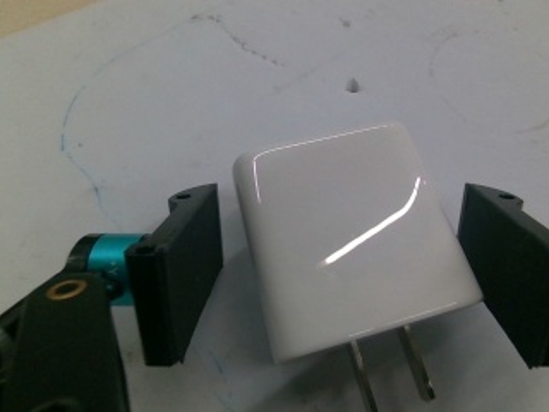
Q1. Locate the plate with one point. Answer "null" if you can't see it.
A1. null

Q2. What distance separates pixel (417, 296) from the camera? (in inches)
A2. 3.1

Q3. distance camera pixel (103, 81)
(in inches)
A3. 5.4

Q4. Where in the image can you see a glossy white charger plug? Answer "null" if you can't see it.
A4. (352, 246)

